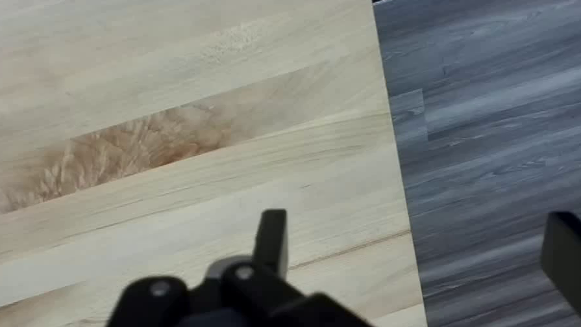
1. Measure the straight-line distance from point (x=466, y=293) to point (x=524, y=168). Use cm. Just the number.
57
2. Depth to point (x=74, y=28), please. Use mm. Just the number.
315
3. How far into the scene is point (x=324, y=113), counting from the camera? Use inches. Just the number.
14
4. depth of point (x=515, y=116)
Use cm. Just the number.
136
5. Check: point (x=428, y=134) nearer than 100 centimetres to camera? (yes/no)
no
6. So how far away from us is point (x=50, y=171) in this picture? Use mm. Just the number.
365
